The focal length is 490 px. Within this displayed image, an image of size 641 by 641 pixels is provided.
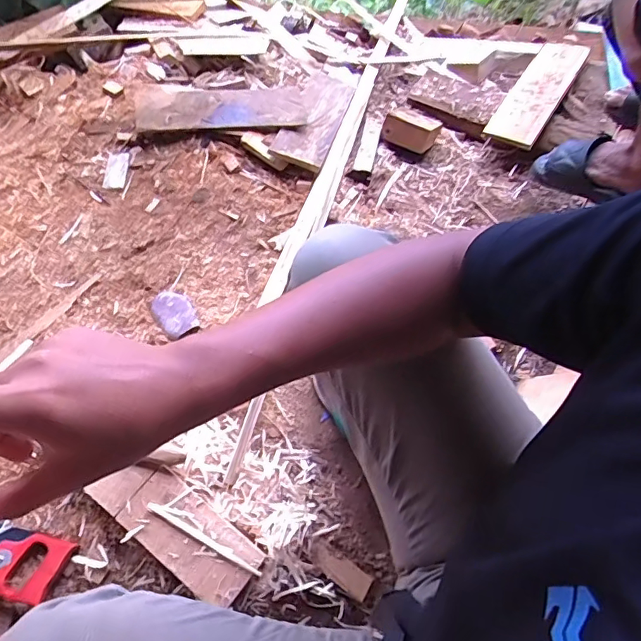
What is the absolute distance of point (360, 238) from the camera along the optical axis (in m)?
0.476

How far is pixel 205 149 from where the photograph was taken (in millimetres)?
1067

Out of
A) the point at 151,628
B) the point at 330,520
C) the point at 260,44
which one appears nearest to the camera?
the point at 151,628

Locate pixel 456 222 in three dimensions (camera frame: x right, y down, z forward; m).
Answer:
(0.287, -0.208, 1.039)

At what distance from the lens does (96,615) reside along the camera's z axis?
1.179 ft

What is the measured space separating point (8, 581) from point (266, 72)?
1159 millimetres

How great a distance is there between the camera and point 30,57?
1.164 metres

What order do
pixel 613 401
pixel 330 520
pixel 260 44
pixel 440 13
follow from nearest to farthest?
pixel 613 401, pixel 330 520, pixel 260 44, pixel 440 13

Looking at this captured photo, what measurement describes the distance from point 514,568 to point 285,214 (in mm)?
828

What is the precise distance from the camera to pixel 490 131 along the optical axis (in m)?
1.080

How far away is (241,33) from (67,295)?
2.660ft

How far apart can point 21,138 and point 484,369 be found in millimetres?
1131

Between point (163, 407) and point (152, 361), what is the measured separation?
0.029m

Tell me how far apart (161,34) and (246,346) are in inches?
49.66

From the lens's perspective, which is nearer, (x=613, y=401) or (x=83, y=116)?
(x=613, y=401)

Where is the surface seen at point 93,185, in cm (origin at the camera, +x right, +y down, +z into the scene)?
(-48.5, -28.9, 105.2)

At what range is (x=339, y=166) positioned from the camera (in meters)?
1.084

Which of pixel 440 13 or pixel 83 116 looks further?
pixel 440 13

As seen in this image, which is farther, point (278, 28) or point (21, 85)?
point (278, 28)

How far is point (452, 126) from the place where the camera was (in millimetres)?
1155

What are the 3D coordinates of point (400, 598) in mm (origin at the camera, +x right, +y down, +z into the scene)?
(78, 272, 482)

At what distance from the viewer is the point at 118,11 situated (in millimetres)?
1339

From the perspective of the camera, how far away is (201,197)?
1.019 metres
